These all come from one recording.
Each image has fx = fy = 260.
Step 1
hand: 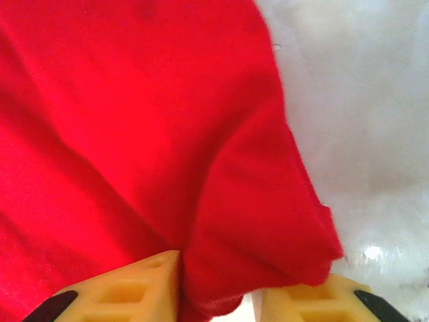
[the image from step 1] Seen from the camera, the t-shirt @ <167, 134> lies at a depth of 9.2cm.
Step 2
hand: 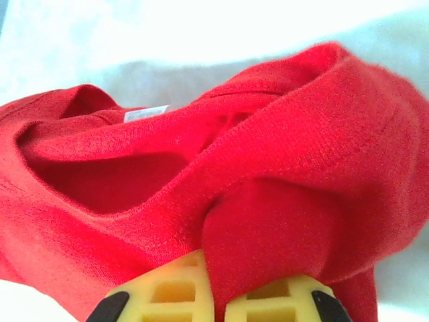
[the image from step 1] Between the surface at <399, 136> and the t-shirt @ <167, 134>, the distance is 7.6cm.
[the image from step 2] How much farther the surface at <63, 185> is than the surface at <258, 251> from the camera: 4.0cm.
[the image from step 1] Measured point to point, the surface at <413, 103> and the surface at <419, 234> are 4.3cm apart.
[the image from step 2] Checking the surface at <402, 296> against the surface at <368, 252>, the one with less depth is the surface at <368, 252>.
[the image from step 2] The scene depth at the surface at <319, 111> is 7.1cm.
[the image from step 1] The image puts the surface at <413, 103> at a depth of 8.2cm.
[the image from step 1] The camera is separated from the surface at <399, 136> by 8.4cm.
